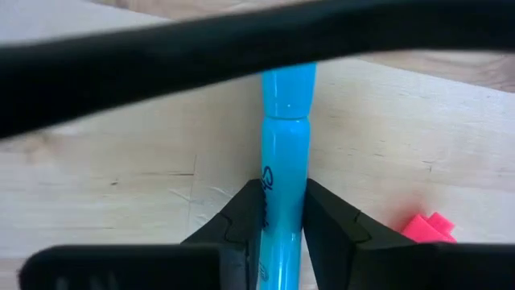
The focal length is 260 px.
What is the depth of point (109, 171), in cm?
9.0
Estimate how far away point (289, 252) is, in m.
0.09
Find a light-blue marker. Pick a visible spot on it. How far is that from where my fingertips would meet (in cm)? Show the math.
Where the fingertips would meet: at (283, 193), depth ≈ 11.0 cm
Light-blue marker: at (286, 121), depth ≈ 8.0 cm
Forward = object depth - fingertip depth = 8.0 - 11.0 = -3.0 cm
Right of the fingertips ≈ -0.2 cm
Down from the fingertips ≈ -2.7 cm
Straight-line distance = sqrt(forward^2 + right^2 + down^2) = sqrt((-3.0)^2 + (-0.2)^2 + (-2.7)^2) = 4.0 cm
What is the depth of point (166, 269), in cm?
3.6
